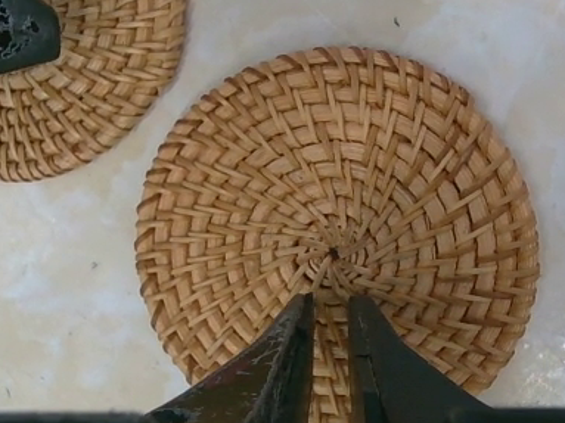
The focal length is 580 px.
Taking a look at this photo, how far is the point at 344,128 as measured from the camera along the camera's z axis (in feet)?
0.474

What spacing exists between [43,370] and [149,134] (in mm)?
80

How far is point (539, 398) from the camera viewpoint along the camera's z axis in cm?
14.6

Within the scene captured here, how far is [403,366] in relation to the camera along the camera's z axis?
0.310 ft

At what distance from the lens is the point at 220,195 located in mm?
152

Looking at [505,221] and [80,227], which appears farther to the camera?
[80,227]

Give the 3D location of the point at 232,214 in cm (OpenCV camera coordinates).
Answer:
(-1.3, 0.1, 15.2)

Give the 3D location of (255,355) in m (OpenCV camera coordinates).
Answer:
(-0.004, 0.025, 0.102)

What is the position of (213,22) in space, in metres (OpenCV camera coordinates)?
(-0.018, -0.051, 0.160)

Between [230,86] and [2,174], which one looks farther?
[2,174]

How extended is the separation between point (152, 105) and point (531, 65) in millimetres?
102

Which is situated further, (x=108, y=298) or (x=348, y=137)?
(x=108, y=298)

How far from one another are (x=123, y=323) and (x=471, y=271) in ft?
0.332

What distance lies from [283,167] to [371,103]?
0.027 metres

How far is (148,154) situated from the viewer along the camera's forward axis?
0.168m

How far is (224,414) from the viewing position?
7.5cm

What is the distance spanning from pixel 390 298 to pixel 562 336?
0.154 ft

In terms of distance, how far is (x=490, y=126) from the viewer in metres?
0.139

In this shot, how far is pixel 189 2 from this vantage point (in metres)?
0.161

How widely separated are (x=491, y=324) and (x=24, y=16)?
0.432ft

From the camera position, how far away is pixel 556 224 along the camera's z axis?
141 millimetres
